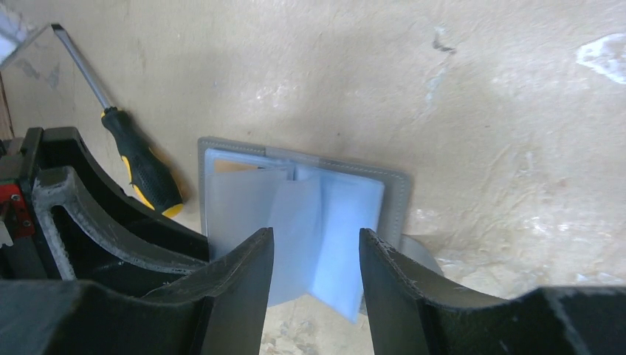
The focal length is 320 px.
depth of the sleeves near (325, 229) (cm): 21.5
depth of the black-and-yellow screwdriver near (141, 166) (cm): 25.0
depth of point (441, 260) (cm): 19.9
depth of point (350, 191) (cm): 20.2
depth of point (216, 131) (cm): 24.2
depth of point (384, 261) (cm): 9.9
